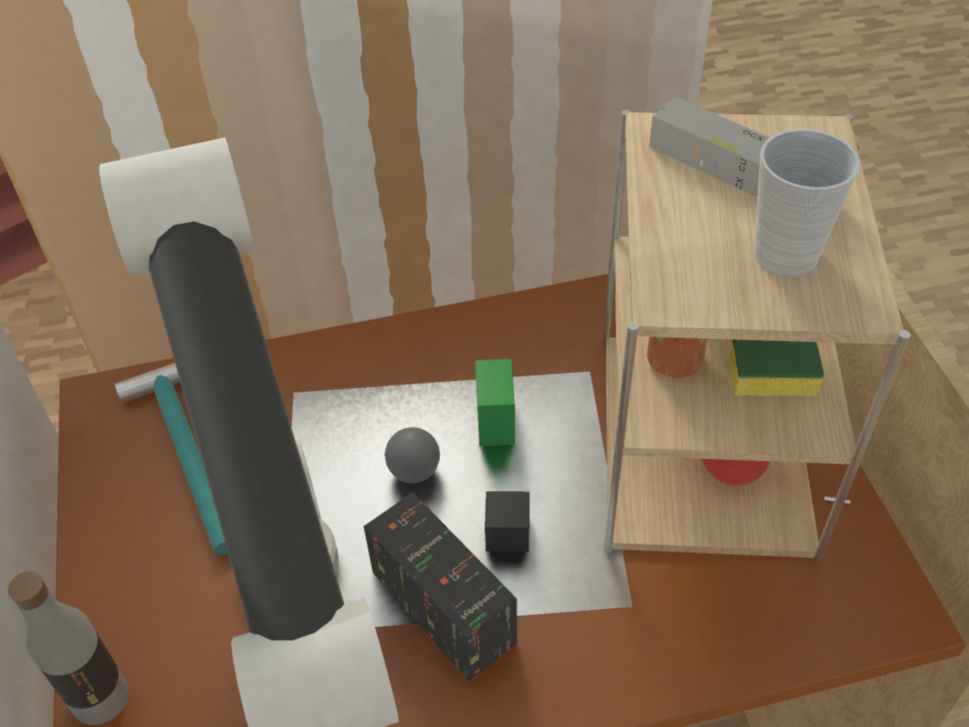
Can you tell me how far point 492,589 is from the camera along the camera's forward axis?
1106mm

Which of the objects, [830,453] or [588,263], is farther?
[588,263]

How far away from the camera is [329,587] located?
2.451ft

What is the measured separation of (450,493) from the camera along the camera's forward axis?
1.30 metres

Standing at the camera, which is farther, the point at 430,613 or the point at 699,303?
the point at 430,613

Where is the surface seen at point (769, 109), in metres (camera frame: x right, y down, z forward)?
(0.859, -0.766, 3.281)

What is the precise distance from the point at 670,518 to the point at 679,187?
1.288ft

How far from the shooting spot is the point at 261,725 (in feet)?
2.29

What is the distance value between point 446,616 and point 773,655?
0.36 metres

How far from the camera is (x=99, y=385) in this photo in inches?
56.35

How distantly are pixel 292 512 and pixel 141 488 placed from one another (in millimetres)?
640

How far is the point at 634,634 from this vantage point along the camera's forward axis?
3.860 ft

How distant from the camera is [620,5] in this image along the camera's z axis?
1470mm

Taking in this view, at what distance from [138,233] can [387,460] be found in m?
0.56

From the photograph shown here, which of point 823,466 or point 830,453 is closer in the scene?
point 830,453

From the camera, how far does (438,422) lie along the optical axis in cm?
137.6

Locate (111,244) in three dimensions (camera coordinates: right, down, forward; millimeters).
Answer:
(-534, -170, 1556)
